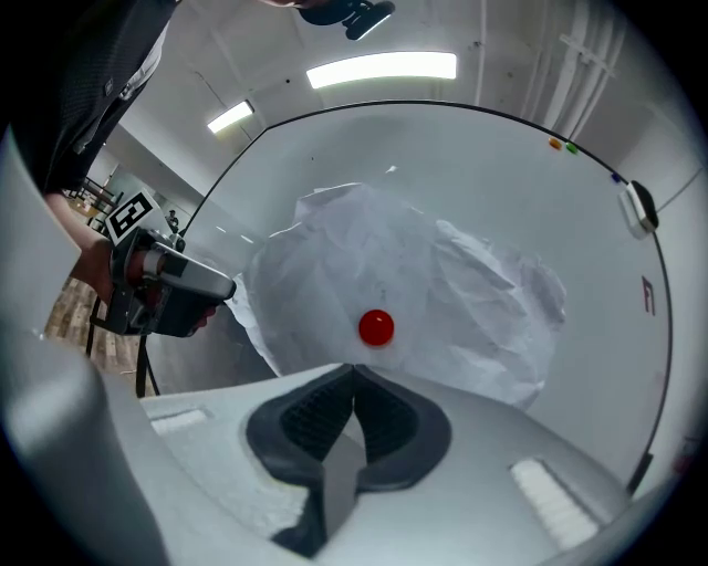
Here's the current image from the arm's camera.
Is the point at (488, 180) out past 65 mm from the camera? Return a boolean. true
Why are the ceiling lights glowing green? The ceiling lights are not green; they are glowing white.
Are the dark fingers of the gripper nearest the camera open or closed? Closed at the tips
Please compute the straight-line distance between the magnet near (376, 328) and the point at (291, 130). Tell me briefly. About 571 mm.
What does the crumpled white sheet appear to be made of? Apparently paper
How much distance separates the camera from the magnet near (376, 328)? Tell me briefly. Approximately 138 mm.
